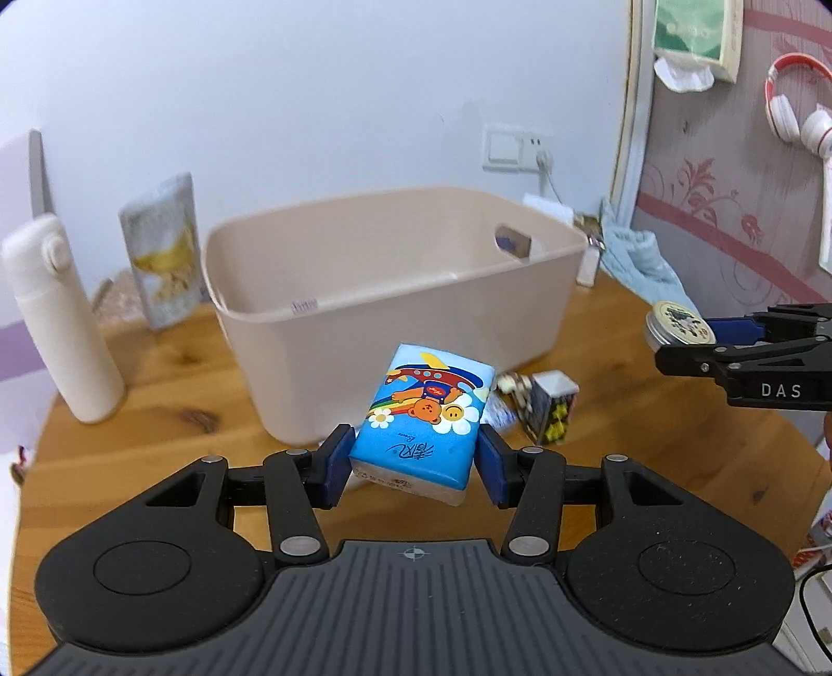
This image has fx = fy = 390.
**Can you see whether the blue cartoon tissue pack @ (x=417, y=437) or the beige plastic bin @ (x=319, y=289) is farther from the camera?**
The beige plastic bin

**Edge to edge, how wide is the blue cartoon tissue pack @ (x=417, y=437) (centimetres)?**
4.1 cm

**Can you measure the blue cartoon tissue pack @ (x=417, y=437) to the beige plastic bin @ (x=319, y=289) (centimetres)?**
29.7 cm

